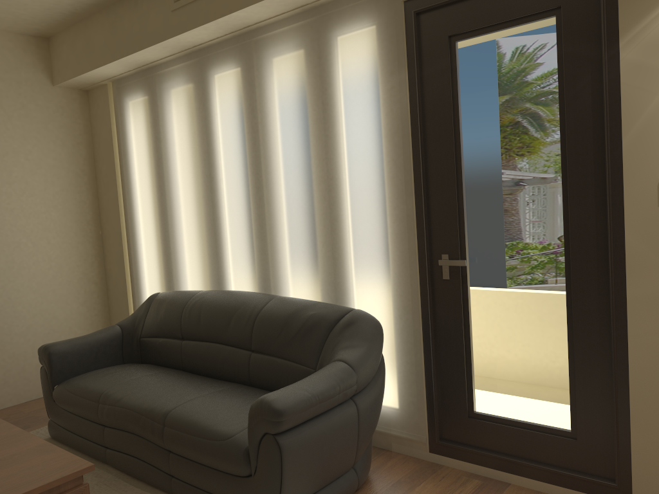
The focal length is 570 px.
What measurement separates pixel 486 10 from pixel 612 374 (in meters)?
1.76

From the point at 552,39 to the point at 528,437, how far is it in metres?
1.87

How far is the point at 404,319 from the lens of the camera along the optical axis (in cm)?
313

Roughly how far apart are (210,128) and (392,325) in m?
1.93

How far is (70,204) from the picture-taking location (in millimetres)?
4965

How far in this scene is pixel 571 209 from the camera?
2.55 m

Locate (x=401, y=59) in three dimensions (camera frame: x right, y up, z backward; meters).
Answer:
(0.38, 0.98, -2.97)

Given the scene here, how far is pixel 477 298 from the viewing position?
115 inches

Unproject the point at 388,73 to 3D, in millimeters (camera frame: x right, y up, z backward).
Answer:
(313, 923, -3036)

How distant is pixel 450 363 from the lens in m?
3.02

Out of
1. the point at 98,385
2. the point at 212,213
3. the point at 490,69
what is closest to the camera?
the point at 490,69

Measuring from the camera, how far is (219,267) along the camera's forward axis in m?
4.11

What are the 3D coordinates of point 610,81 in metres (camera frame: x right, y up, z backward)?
(1.17, 0.69, -2.37)

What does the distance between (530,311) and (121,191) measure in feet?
11.9

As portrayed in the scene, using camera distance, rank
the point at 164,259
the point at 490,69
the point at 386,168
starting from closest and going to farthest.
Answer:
1. the point at 490,69
2. the point at 386,168
3. the point at 164,259

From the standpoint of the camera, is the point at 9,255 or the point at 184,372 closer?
the point at 184,372

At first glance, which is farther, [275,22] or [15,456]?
[275,22]

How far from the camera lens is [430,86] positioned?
9.62 feet

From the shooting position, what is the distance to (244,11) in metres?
3.34

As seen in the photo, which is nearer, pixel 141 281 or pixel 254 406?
pixel 254 406

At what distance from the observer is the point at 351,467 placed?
2.84m

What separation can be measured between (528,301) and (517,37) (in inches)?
48.9

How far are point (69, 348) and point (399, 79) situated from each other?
275 cm
